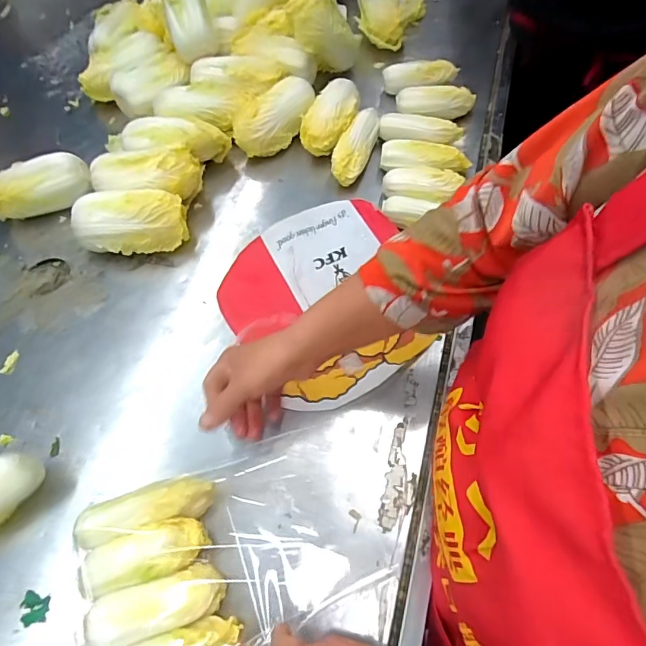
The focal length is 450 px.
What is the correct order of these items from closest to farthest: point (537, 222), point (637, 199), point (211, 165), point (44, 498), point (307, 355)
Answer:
point (637, 199) → point (537, 222) → point (307, 355) → point (44, 498) → point (211, 165)

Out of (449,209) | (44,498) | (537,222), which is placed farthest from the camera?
(44,498)

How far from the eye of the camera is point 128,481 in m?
0.468

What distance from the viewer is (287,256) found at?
1.919ft

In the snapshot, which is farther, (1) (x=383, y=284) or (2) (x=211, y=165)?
(2) (x=211, y=165)

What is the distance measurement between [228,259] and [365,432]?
285mm

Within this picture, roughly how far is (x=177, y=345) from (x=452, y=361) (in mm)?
323

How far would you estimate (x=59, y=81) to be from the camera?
0.774 m

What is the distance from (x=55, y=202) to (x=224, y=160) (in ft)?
0.793

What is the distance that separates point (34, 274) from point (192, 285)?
8.67 inches

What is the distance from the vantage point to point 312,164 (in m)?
0.657

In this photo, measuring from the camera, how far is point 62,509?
1.522 ft

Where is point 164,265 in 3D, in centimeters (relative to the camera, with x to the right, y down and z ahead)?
(-21.1, -7.7, 59.3)

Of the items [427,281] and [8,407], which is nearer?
[427,281]

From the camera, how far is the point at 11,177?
59.7cm

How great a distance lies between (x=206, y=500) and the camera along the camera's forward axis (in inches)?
17.18

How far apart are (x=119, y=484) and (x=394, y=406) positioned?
30.4 centimetres

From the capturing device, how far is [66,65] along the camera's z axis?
2.580ft

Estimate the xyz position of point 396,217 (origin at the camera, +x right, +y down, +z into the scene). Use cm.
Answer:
(9.5, -13.7, 57.8)

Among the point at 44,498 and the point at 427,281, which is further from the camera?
the point at 44,498

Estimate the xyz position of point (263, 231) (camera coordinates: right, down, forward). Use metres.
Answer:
(-0.082, -0.126, 0.612)

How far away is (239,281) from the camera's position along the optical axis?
22.66 inches

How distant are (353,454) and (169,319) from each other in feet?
0.912
